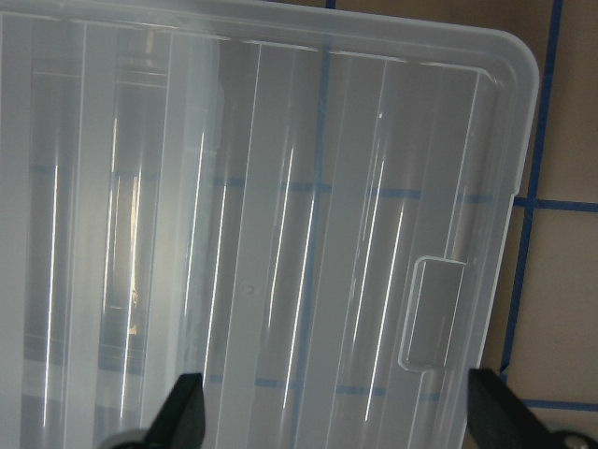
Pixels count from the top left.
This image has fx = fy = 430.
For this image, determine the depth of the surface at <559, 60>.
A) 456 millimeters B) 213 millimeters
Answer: A
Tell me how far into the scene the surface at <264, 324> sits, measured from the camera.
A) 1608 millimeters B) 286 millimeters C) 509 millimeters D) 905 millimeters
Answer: C
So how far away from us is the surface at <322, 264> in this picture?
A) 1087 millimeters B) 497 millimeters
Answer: B
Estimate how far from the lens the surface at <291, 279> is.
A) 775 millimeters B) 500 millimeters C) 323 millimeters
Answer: B
